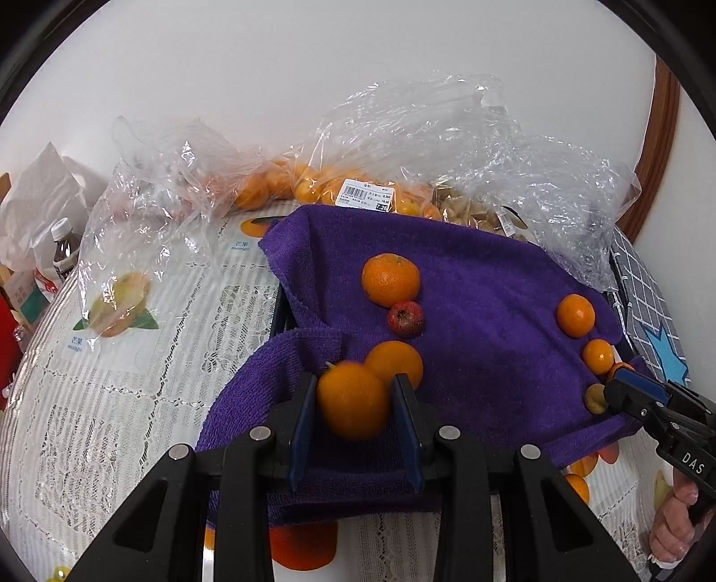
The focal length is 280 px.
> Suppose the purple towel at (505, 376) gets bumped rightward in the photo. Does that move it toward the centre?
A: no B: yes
A
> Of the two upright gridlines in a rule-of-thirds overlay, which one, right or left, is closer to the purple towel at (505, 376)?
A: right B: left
A
